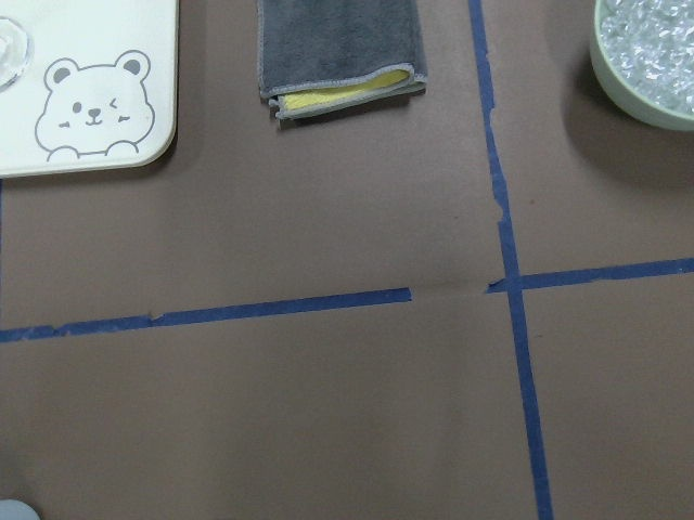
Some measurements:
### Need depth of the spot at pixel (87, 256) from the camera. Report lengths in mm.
390 mm.

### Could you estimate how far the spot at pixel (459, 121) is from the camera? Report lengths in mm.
Roughly 376 mm.

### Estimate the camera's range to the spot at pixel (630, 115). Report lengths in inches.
Depth: 14.3 in.

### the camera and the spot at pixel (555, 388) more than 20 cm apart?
yes

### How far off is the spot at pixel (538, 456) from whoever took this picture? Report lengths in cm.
Estimated at 33.2 cm.

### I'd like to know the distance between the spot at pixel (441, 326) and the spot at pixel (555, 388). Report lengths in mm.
My estimate is 85 mm.

